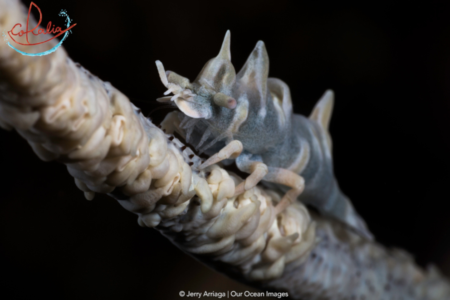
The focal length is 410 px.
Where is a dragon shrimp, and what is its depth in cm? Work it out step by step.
Position in the image: (259, 130)
Endpoints: (158, 61), (372, 235)
Apparent span = √((372 − 158)² + (235 − 61)²) = 276 px
Real span ≈ 1.5 cm
Distance = focal length × real span ÷ apparent span = 410 × 1.5 ÷ 276 = 2.2 cm
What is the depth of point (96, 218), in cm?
2.8
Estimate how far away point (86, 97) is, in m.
0.014
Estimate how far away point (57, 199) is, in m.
0.027
